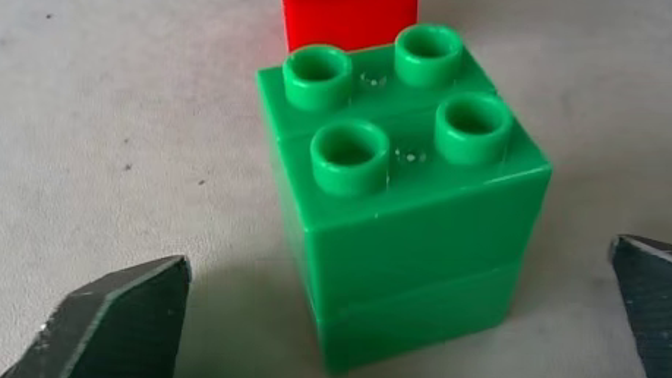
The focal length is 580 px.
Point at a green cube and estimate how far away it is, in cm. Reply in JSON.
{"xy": [412, 178], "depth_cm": 7.4}
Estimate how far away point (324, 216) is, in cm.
7.1
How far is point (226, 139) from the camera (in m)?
0.12
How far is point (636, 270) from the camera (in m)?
0.09
